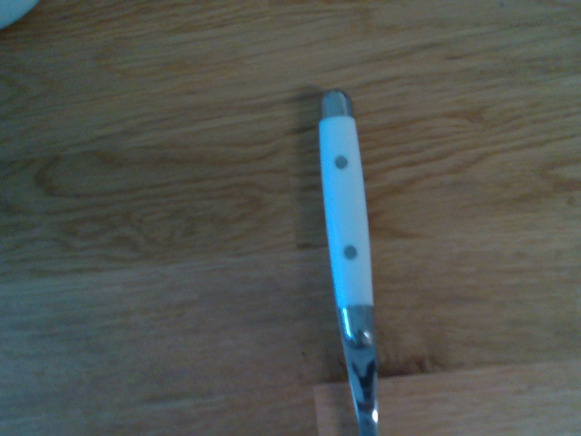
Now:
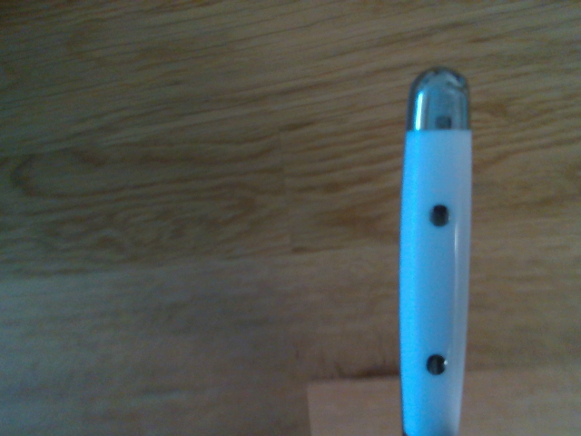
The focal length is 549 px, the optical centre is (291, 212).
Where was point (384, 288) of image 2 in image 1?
[382, 279]
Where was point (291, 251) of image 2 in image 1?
[296, 245]
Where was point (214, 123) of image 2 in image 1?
[225, 130]
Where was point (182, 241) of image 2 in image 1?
[193, 237]
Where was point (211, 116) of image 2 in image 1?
[222, 124]
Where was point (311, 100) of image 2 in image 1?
[313, 110]
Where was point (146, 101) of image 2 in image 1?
[162, 111]
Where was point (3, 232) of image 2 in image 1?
[22, 231]
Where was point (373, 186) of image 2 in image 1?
[370, 186]
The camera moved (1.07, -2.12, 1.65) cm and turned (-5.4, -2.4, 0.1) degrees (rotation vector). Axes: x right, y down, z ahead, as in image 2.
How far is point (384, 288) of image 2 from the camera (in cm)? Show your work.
Same point in image 1: (382, 279)
Lens distortion: small
Without the rotation = (382, 279) rotated by (5.4, 2.4, -0.1) degrees = (405, 227)
Parallax in y = 227 - 288 = -61 px
Pixels from centre = 227 - 212 = 15 px
Depth = (focal length · move down - pixels from centre · move ahead) / parallax = (549 · (-2.12) - 15 · 1.65) / (-61) = (-1163.88 - 24.75) / (-61) = -1188.63 / (-61) = 19.5 cm
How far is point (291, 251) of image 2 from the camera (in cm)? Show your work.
Same point in image 1: (296, 245)
Lens distortion: small
Without the rotation = (296, 245) rotated by (5.4, 2.4, -0.1) degrees = (319, 193)
Parallax in y = 193 - 251 = -58 px
Pixels from centre = 193 - 212 = -19 px
Depth = (focal length · move down - pixels from centre · move ahead) / parallax = (549 · (-2.12) - (-19) · 1.65) / (-58) = (-1163.88 - (-31.35)) / (-58) = -1132.53 / (-58) = 19.5 cm
